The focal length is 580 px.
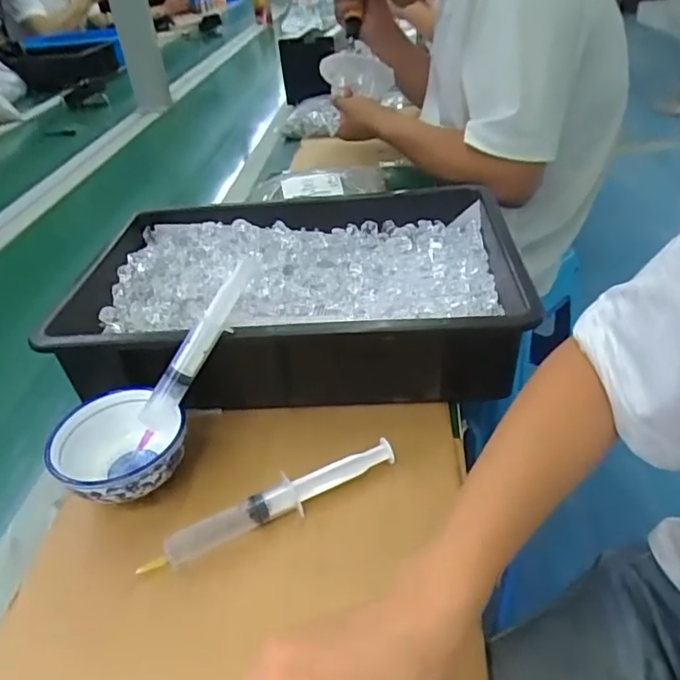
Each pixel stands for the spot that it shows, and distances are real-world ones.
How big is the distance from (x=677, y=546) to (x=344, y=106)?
0.89m

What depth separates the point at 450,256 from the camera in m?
0.59

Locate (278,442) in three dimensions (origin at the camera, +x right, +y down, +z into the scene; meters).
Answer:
(-0.051, 0.087, 0.489)

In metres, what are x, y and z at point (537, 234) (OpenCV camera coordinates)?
(0.324, -0.173, 0.952)

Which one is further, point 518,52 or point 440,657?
point 518,52

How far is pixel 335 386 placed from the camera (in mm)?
496

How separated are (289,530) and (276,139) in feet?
3.37

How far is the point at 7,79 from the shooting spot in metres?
2.12

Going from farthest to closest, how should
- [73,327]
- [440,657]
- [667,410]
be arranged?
[73,327], [667,410], [440,657]

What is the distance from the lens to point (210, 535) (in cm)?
39.7

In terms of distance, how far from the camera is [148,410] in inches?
17.35

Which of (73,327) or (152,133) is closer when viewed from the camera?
(73,327)

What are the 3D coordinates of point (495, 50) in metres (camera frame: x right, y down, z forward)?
(0.190, -0.353, 0.708)

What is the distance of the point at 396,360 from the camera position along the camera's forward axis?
1.546 ft

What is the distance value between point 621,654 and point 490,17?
2.209 ft

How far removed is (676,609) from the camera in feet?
1.37

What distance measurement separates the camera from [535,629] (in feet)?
1.48

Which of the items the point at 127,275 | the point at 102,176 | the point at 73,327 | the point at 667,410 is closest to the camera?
the point at 667,410

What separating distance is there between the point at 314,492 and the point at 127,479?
0.13 meters

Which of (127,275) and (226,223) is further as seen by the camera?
(226,223)

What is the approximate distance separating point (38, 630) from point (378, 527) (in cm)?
22.4

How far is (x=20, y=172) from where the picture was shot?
63.38 inches

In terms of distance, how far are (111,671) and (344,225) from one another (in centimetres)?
48.4
